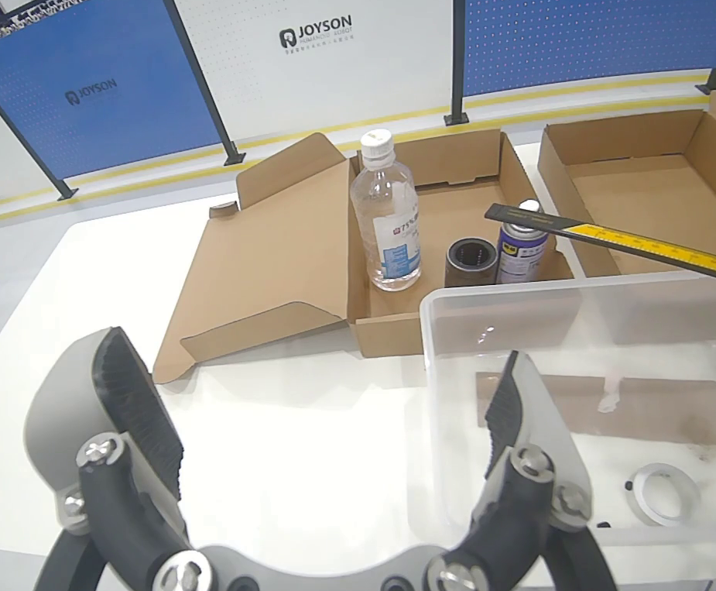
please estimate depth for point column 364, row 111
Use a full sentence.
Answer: Relative to the camera, point column 364, row 111 sits at a depth of 247.7 cm.
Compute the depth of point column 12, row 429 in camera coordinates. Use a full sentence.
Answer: The distance from the camera to point column 12, row 429 is 41.7 cm.
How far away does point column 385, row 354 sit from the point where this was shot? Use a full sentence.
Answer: Point column 385, row 354 sits 39.9 cm from the camera.
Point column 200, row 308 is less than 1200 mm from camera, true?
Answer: Yes
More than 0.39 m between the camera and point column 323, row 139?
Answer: Yes
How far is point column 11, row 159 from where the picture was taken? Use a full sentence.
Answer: The estimated depth of point column 11, row 159 from the camera is 270.2 cm.
